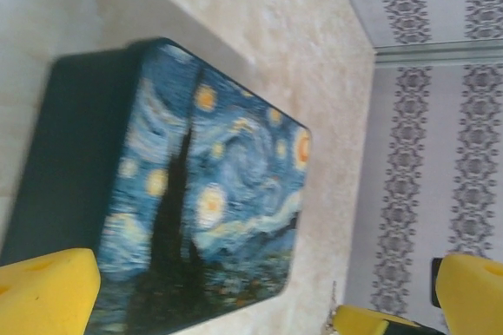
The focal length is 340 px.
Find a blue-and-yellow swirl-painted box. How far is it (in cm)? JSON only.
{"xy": [163, 167], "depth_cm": 14.6}
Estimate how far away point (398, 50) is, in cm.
77.0
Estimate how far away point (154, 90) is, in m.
0.139
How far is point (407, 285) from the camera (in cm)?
68.1
